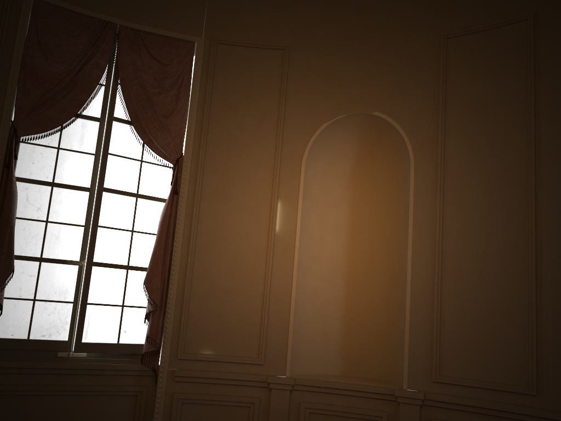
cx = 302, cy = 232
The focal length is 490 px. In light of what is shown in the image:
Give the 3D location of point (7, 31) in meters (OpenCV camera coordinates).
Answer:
(-2.27, -1.55, 3.73)

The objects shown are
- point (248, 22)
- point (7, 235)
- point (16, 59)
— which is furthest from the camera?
point (248, 22)

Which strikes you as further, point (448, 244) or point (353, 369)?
point (353, 369)

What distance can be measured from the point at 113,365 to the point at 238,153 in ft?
6.72

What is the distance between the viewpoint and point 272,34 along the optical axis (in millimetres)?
4435

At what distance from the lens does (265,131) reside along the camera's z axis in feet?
14.1

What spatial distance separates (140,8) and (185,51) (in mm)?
514

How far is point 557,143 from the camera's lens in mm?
3444

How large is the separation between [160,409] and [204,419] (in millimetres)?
356

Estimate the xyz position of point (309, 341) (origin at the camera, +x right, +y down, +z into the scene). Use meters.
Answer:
(0.05, 0.94, 4.22)

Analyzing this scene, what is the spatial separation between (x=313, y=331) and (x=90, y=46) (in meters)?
3.05

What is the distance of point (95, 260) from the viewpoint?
3949mm

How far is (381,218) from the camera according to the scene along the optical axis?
4.41 metres

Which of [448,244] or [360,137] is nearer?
[448,244]

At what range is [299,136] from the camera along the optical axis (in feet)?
14.0

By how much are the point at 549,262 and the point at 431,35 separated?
2.12 meters

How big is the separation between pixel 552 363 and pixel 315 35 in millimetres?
3289

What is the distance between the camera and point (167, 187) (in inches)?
171

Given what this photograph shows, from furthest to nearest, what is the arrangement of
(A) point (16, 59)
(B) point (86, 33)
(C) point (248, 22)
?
(C) point (248, 22) → (B) point (86, 33) → (A) point (16, 59)

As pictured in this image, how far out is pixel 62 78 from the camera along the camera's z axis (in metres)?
3.85

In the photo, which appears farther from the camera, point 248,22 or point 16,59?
point 248,22

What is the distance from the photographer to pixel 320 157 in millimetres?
4432

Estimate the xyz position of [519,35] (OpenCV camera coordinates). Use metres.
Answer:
(1.67, -1.52, 3.75)
